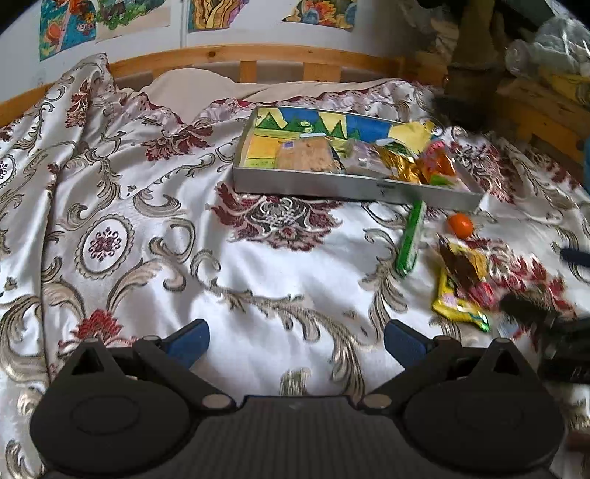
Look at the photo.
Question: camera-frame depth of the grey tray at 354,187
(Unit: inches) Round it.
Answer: Maybe 13 in.

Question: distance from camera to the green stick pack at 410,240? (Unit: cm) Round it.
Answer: Approximately 26 cm.

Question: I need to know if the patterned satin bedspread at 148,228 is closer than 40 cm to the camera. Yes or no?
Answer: yes

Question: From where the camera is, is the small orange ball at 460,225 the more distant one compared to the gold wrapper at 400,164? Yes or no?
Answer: no

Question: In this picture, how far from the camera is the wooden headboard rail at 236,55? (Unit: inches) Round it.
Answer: About 24 in.

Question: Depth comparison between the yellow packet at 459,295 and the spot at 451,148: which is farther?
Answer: That would be the spot at 451,148.

